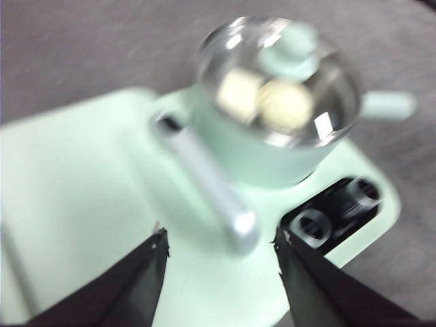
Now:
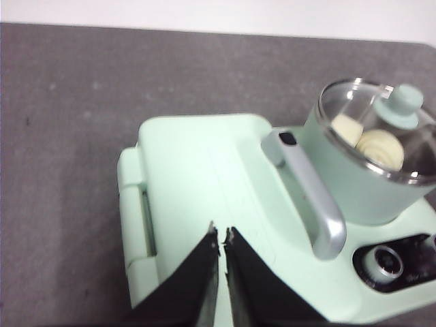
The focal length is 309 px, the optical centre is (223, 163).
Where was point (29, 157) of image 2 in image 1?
out of view
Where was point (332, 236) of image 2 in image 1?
[243, 235]
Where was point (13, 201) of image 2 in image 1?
out of view
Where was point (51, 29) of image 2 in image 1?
out of view
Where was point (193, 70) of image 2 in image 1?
[58, 32]
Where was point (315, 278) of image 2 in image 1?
[233, 284]
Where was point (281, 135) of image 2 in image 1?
[161, 121]
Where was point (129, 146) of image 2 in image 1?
out of view
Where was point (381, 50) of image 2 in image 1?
out of view
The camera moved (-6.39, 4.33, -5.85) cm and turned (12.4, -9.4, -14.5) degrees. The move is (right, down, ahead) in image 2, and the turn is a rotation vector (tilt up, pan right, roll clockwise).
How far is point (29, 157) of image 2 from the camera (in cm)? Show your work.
Same point in image 1: out of view, so can't triangulate
Estimated depth: about 38.9 cm
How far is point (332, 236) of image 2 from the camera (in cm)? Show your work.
Same point in image 1: (243, 235)
Lens distortion: small
With the camera's turn undone = (243, 235) rotated by (-12.4, 9.4, 14.5) degrees = (268, 322)
Disparity in y = 322 - 236 = 86 px
Pixels from centre = 322 - 163 = 159 px
Depth = (focal length * move down - pixels from centre * move ahead) / disparity = (309 * 4.33 - 159 * (-5.85)) / 86 = (1337.97 - (-930.15)) / 86 = 2268.12 / 86 = 26.4 cm
